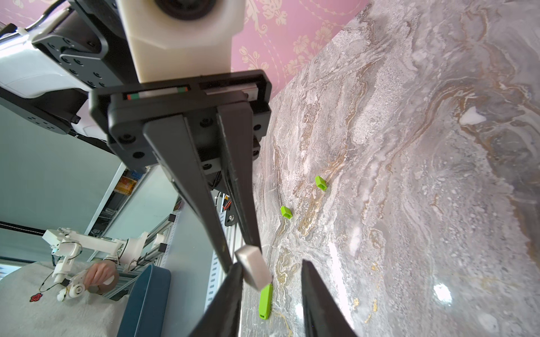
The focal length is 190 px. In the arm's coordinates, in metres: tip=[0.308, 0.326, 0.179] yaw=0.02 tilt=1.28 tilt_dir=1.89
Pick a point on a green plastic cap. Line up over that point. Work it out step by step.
Green plastic cap: pixel (285, 212)
Where the gripper would land: (271, 273)
Offset right in the picture ≈ -0.116 m, after correcting for the viewing angle (in raw pixels, the point is right of the landing spot)
Offset up in the picture ≈ 0.128 m
Picture right, in the arm's axes = (cos(yaw), sin(yaw)) = (cos(0.02), sin(0.02)) = (1.000, 0.020)
Picture up, in the arm's axes = (-sin(yaw), cos(yaw)) = (-0.020, 1.000)
Move = offset right × picture right + offset up × picture up = -0.116 × (1.000, 0.020) + 0.128 × (-0.020, 1.000) = (-0.119, 0.126) m
Goal = tip + move = (0.308, 0.326) + (-0.119, 0.126) = (0.189, 0.452) m
Distance to move = √((-0.119)² + 0.126²) = 0.173 m
Already lined up (within 0.02 m)? 0.173 ≥ 0.02, so no
